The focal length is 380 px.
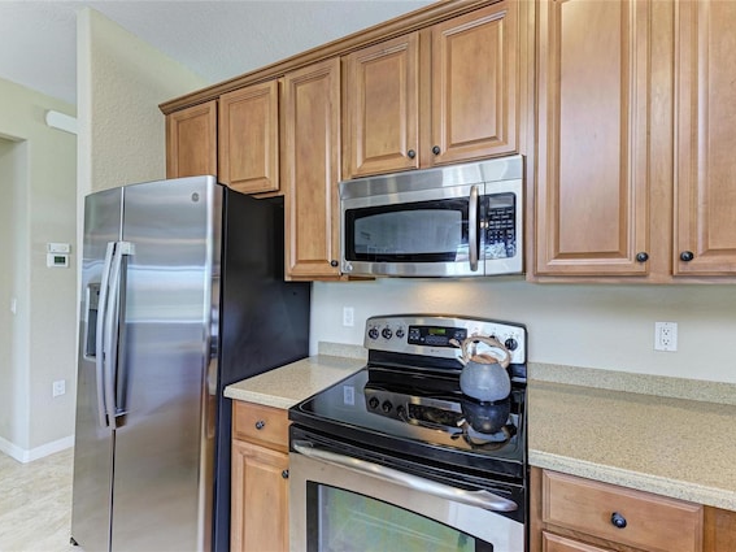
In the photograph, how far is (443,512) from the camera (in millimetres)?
1012

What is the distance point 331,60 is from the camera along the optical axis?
65.5 inches

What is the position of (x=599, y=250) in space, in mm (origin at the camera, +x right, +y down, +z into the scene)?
(743, -83, 1166)

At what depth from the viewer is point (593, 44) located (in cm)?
116

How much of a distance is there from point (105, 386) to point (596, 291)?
2039mm

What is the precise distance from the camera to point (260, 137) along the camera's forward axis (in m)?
1.87

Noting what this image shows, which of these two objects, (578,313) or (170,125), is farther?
(170,125)

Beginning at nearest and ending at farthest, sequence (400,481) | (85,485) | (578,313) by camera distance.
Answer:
1. (400,481)
2. (578,313)
3. (85,485)

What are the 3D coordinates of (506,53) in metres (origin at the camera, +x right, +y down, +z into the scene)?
(0.49, -0.78, 1.29)

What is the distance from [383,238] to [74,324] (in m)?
2.93

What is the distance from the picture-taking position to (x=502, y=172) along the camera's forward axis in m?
1.27

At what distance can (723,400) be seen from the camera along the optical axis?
1235 millimetres

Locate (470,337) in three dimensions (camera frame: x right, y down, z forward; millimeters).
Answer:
(435, 256, 1557)

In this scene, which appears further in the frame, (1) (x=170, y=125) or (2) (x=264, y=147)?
(1) (x=170, y=125)

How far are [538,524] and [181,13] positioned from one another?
2605mm

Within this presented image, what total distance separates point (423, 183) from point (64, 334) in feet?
10.3

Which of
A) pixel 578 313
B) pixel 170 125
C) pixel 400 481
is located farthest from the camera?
pixel 170 125

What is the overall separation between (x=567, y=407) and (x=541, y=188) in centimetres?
75

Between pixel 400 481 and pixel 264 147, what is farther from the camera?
pixel 264 147

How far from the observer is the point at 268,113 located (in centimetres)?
184

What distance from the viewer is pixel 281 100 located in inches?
71.7

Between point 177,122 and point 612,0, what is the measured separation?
2.13m

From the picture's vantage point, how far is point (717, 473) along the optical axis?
82 centimetres
